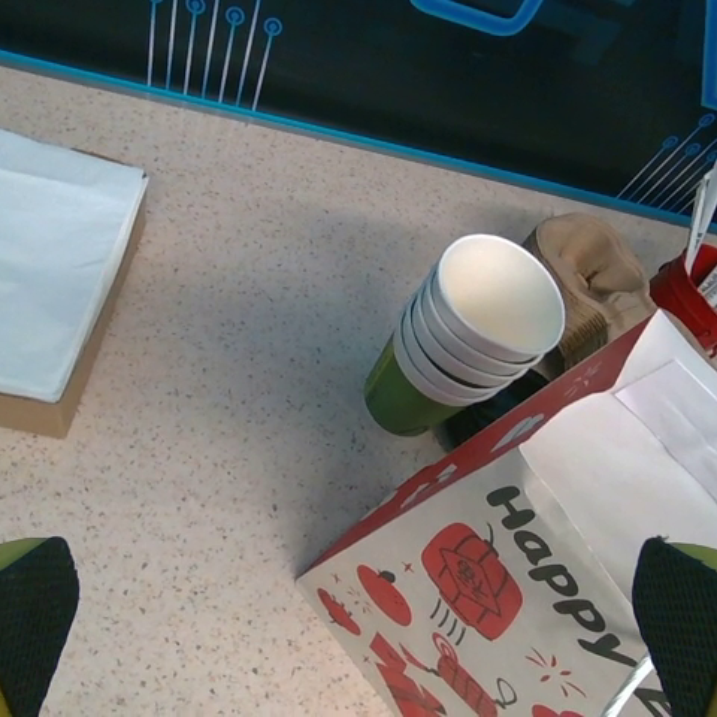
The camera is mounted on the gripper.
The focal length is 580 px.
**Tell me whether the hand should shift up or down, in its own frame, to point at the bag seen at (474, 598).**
Down

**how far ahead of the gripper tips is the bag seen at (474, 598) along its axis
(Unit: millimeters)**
100 millimeters

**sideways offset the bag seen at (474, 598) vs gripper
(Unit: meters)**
Right 0.049 meters

